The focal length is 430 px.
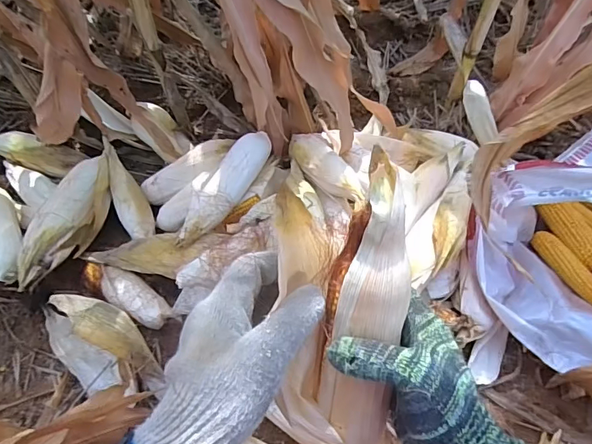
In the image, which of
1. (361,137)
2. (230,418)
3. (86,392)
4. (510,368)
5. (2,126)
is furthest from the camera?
(2,126)

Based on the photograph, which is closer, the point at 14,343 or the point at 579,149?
the point at 14,343

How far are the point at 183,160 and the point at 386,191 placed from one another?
2.174 feet

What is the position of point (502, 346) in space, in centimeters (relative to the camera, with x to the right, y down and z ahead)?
(36.5, 21.9, 74.5)

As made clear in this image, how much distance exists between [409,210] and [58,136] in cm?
69.6

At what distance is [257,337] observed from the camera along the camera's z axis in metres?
0.25

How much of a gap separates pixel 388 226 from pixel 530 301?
1.951 feet

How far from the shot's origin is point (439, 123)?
969mm

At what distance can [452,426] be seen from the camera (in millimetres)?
248

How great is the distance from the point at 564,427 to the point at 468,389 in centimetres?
57.8

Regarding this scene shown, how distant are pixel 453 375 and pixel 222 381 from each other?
14.0 centimetres

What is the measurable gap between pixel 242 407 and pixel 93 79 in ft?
2.36

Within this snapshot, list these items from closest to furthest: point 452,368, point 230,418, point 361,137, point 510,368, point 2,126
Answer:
1. point 230,418
2. point 452,368
3. point 510,368
4. point 361,137
5. point 2,126

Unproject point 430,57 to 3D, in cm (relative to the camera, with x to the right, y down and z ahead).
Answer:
(35.7, -43.6, 112.6)

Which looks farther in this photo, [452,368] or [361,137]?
[361,137]

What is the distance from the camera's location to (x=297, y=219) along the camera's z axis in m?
0.27

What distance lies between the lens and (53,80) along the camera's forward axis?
2.487 feet

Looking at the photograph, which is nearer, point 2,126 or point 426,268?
point 426,268

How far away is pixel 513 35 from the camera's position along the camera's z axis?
2.615 ft

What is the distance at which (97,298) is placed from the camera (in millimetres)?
760

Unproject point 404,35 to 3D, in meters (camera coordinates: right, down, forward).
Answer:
(0.309, -0.530, 1.206)

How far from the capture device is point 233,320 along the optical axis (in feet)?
0.87

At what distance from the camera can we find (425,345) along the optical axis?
0.28 meters
